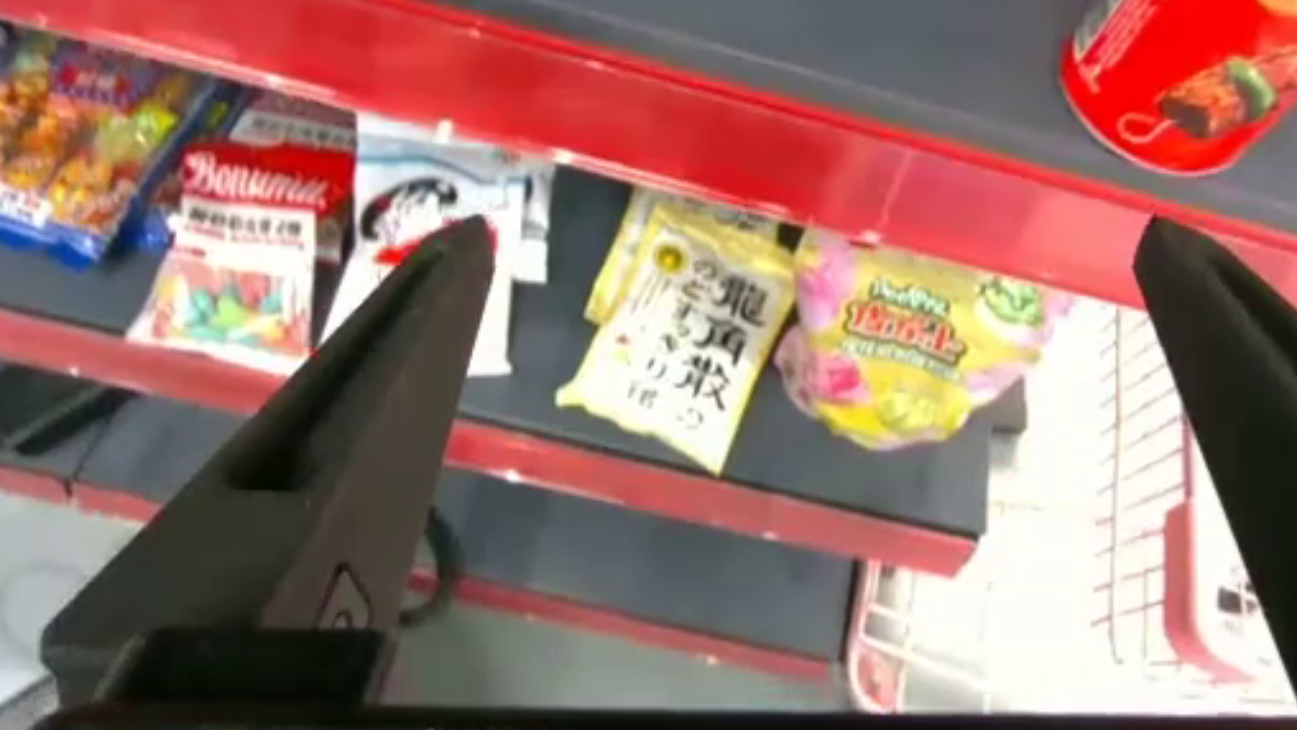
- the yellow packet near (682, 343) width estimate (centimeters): 11.9
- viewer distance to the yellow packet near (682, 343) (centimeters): 63.7
